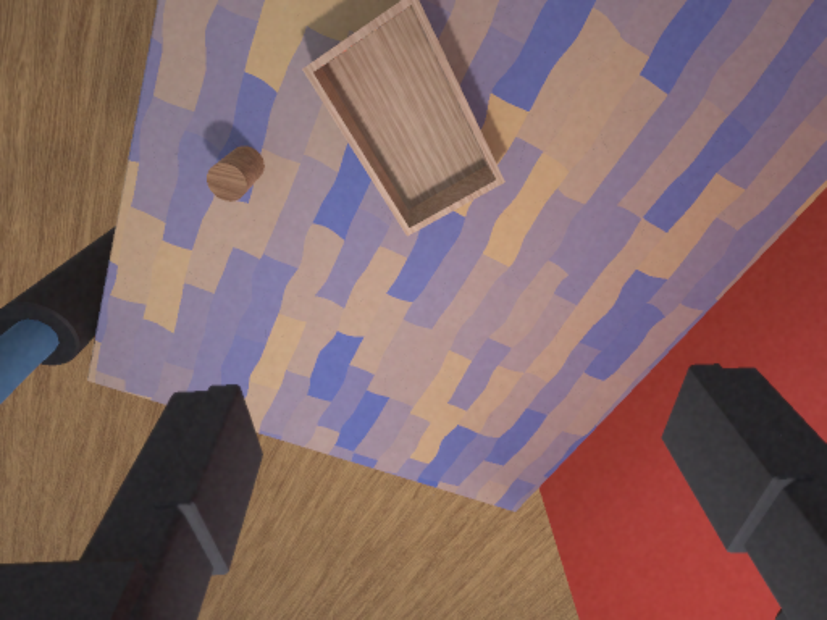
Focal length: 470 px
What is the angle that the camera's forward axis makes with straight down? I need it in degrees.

32

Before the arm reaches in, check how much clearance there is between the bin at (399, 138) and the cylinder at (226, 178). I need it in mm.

91

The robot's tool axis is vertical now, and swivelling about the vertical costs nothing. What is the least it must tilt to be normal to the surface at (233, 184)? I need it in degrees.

0

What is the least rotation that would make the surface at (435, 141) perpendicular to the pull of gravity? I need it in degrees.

0

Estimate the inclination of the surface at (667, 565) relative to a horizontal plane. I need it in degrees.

90

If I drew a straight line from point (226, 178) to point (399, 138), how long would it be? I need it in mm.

165

